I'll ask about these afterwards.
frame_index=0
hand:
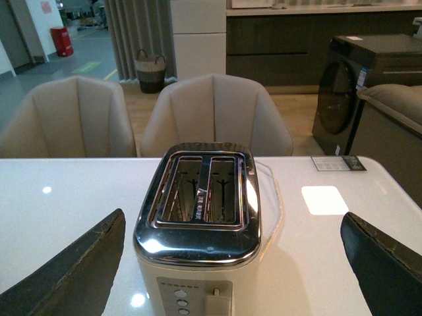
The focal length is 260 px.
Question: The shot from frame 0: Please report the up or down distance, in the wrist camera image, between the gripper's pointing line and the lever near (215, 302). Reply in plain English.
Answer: Offset is 8.1 inches down.

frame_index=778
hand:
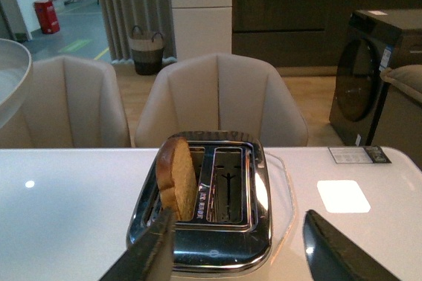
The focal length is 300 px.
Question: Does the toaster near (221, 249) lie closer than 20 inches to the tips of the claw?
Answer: Yes.

